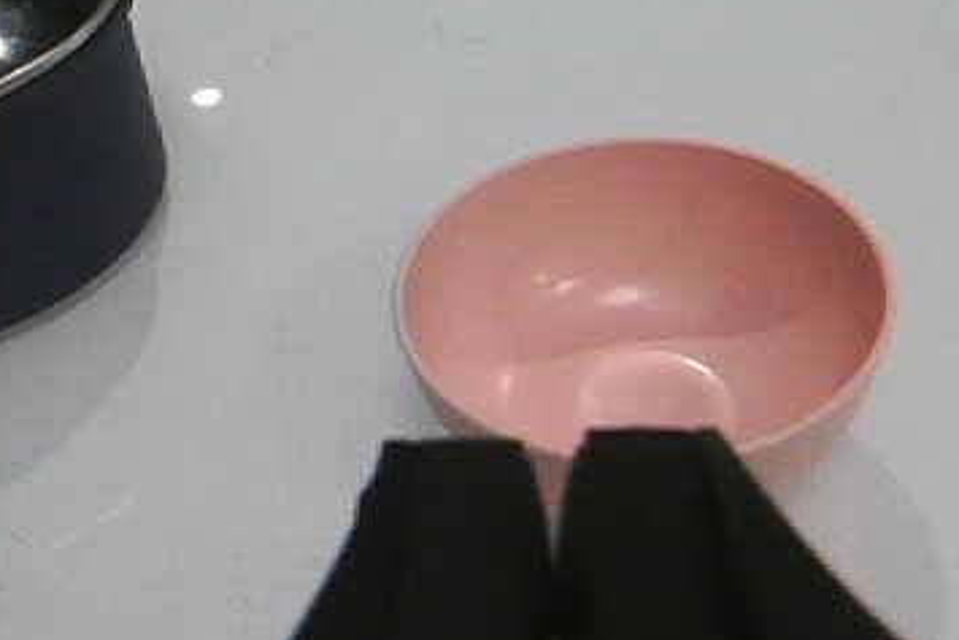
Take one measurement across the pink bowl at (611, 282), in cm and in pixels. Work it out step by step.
Physical span ≈ 12.9 cm
Edges: (399, 328), (893, 305)
Span in the image = √((893 - 399)² + (328 - 305)²) = 495 px
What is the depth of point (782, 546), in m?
0.093
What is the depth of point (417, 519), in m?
0.098
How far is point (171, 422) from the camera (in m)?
0.408
